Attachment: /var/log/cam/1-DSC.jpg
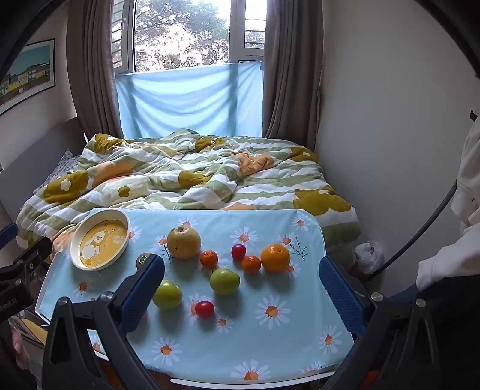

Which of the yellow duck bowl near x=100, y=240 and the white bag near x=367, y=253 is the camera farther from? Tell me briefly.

The white bag is the more distant one.

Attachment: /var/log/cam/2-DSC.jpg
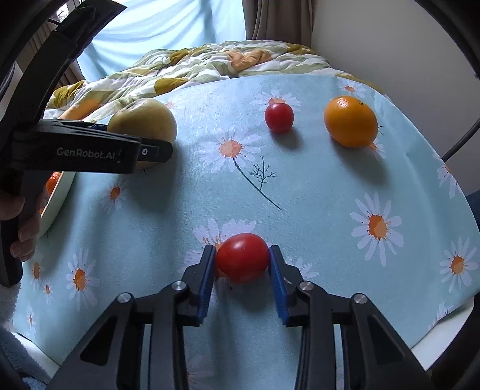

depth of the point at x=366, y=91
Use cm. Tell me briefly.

It's 20.7 cm away.

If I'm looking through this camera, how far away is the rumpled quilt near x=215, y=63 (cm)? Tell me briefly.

Roughly 53.2 cm from the viewpoint.

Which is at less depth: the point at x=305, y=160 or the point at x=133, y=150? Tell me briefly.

The closer one is the point at x=133, y=150.

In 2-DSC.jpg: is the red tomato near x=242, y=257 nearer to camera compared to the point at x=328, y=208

Yes

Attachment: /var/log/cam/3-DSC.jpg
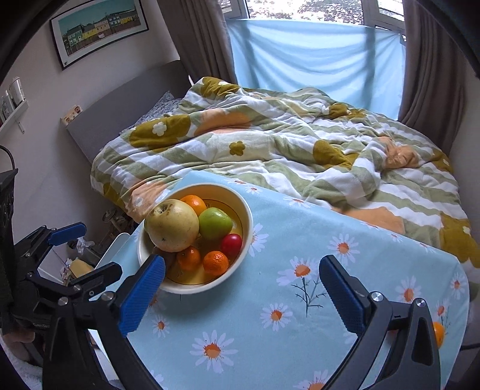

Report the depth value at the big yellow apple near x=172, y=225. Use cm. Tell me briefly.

Approximately 21.1 cm.

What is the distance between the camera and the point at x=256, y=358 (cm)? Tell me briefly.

It's roughly 17.5 cm from the lens.

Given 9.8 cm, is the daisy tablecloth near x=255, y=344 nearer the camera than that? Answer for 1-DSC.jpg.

No

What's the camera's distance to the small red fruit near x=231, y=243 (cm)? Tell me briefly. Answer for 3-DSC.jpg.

Looks like 25.3 cm.

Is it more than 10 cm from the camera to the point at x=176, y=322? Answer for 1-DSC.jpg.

Yes

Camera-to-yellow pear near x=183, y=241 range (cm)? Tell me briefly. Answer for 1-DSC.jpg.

Close to 34.0 cm.

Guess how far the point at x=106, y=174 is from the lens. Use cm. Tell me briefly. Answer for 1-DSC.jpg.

About 82.4 cm from the camera.

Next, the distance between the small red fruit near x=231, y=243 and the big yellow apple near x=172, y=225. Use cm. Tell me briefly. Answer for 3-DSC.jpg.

About 8.6 cm apart.

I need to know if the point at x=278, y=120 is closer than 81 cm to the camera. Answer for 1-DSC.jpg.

No

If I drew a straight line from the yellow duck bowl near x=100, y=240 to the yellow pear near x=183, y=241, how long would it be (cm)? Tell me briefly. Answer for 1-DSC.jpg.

~26.3 cm

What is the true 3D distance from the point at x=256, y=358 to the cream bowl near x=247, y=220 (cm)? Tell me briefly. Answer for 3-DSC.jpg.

About 19.7 cm.

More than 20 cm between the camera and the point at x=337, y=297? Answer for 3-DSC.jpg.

No

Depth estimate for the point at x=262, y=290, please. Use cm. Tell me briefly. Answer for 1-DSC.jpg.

Approximately 32.2 cm.

